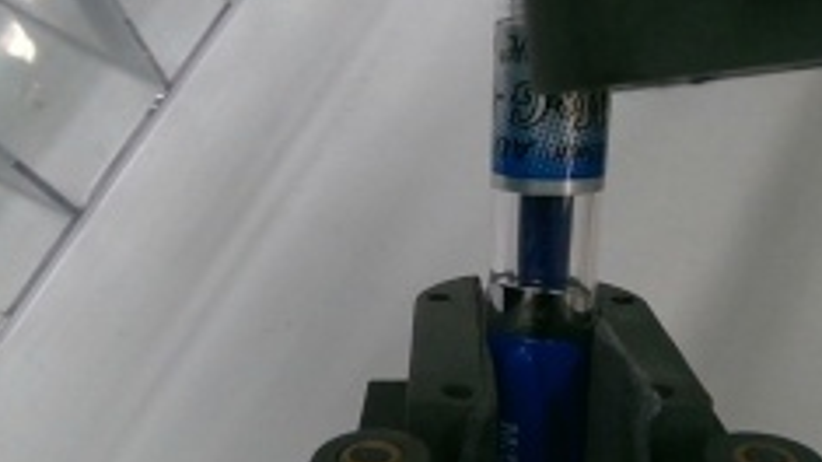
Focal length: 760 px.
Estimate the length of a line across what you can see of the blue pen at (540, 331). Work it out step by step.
True span ≈ 1.3 cm
Edges: (492, 330), (589, 333)
Span in pixels = √((589 − 492)² + (333 − 330)²) = 97 px
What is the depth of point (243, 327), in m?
0.190
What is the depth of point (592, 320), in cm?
10.0
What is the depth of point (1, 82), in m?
0.200
